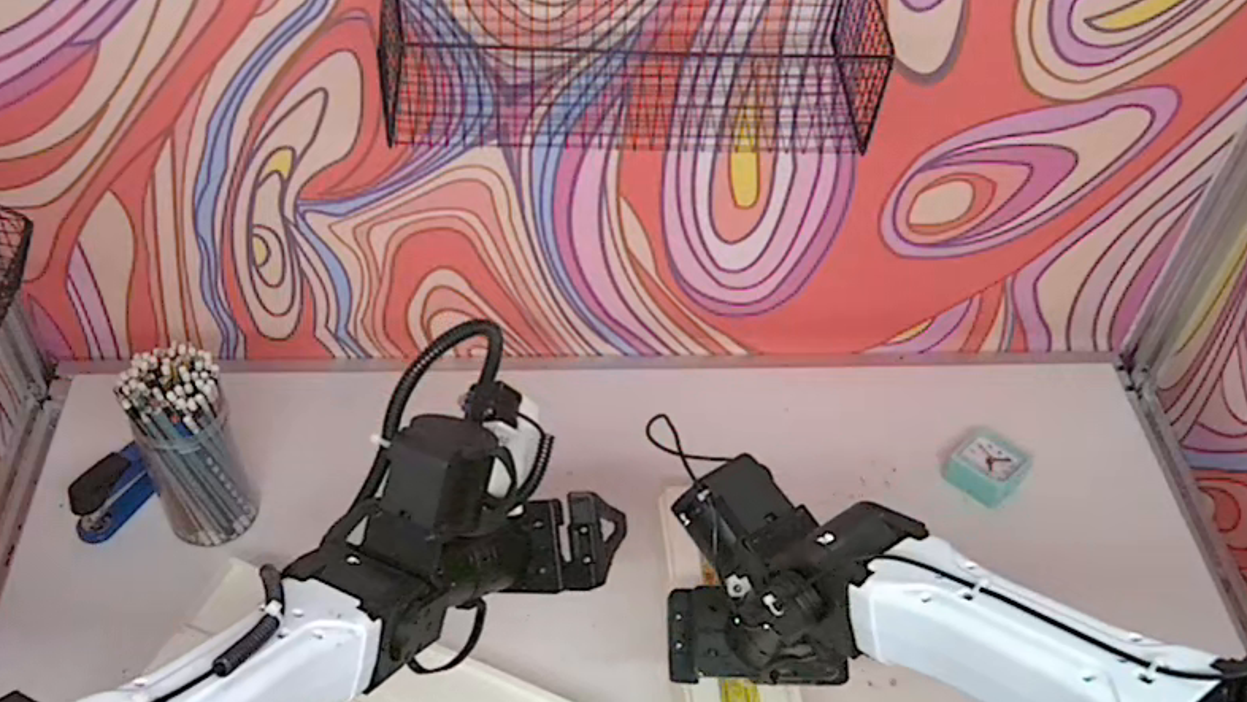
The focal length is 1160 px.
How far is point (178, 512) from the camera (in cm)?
104.9
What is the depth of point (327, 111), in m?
1.047
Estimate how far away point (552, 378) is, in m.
1.255
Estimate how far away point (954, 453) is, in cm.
112.4
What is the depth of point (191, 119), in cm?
104.8
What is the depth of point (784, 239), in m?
1.160
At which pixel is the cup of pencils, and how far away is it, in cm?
(175, 396), 95.3 cm
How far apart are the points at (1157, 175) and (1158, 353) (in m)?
0.214
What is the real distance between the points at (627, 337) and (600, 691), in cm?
41.4
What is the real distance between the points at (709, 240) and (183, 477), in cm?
55.6
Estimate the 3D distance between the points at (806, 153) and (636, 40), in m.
0.207
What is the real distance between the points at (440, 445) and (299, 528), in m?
0.443
